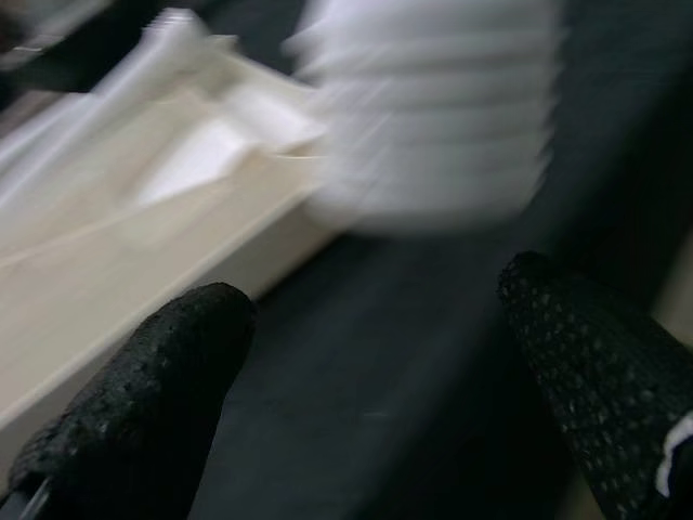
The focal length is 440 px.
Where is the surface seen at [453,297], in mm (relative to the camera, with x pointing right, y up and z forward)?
(43, -14, 179)

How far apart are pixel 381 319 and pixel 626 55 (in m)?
0.181

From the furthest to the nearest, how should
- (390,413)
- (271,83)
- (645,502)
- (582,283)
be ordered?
(271,83) > (390,413) > (582,283) > (645,502)

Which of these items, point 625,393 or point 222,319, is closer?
point 625,393

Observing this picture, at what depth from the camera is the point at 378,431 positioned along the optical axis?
159 mm

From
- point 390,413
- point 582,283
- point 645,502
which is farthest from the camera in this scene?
point 390,413

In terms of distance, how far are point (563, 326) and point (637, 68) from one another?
200mm

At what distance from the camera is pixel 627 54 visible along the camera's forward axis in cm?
21.9

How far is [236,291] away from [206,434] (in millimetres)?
31

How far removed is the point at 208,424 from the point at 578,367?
0.198 ft

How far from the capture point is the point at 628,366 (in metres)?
0.061

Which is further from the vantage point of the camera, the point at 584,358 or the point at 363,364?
the point at 363,364

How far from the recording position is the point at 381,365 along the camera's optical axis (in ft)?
0.571

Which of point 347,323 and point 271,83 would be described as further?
point 271,83

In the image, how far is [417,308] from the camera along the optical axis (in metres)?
0.183

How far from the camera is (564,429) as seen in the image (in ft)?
0.245

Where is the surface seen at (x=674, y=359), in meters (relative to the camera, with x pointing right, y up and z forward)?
(0.045, -0.013, 0.060)

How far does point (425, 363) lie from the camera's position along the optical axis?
0.166 meters

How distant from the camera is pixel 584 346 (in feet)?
0.226

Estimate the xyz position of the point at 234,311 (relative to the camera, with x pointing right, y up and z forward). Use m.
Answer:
(-0.022, -0.010, 0.089)

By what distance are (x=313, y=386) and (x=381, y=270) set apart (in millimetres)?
60

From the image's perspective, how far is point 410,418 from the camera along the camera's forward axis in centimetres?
15.8

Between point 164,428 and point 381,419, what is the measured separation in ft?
0.369
